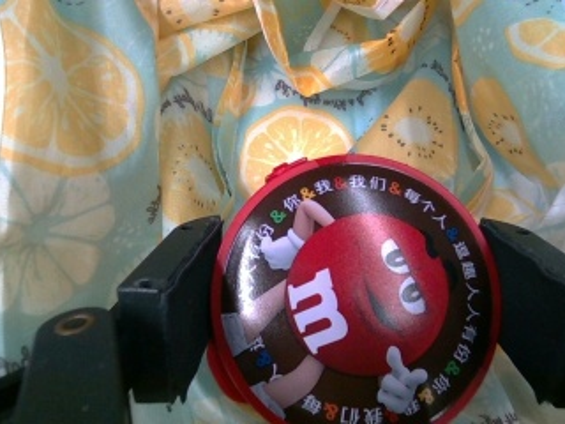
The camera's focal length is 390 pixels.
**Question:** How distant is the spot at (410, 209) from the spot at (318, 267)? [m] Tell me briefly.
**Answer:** That's roughly 0.021 meters.

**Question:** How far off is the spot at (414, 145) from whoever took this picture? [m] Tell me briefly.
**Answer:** The camera is 0.155 meters from the spot at (414, 145).

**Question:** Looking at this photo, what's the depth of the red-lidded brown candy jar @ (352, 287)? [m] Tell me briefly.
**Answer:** Depth: 0.070 meters.

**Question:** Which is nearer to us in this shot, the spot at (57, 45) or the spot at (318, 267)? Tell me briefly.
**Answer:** the spot at (318, 267)

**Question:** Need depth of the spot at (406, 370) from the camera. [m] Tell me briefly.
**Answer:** Approximately 0.067 meters.

